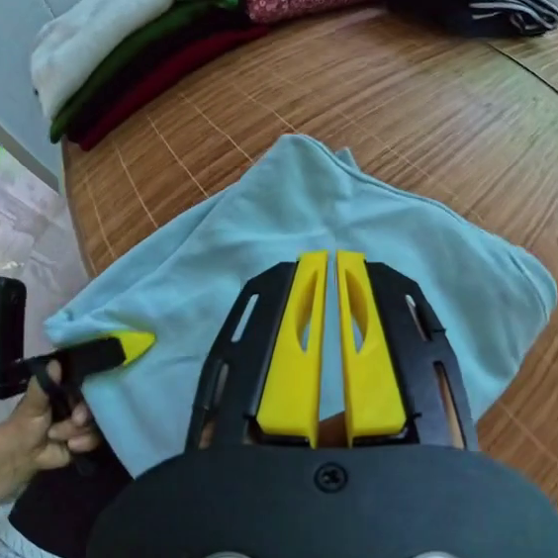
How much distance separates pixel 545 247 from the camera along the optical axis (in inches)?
7.54

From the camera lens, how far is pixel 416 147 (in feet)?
0.843

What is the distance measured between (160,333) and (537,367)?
1.087ft

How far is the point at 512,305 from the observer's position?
15.2 centimetres

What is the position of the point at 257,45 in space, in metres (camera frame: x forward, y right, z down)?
(0.386, -0.059, -0.410)

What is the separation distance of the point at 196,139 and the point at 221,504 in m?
0.375

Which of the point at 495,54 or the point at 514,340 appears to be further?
the point at 495,54

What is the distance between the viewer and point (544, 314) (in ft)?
0.481

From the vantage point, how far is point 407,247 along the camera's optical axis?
193mm

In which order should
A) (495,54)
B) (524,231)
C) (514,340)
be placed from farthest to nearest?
(495,54) → (524,231) → (514,340)

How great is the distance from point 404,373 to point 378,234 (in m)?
0.156

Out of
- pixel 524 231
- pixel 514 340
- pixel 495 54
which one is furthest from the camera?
pixel 495 54

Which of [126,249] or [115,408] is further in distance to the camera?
[126,249]

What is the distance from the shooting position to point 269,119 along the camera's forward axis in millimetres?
312

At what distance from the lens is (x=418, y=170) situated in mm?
248

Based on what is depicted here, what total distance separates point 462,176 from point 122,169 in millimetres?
435

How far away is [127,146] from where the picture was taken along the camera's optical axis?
36.1cm

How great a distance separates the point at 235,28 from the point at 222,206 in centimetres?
40.8

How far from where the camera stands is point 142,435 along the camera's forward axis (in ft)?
0.634

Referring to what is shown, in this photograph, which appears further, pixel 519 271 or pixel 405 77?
pixel 405 77

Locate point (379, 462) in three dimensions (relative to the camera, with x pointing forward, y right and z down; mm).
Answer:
(45, 18, 37)

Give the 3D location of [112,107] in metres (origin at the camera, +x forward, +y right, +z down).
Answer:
(0.353, -0.281, -0.263)

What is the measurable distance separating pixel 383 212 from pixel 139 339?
0.224 m
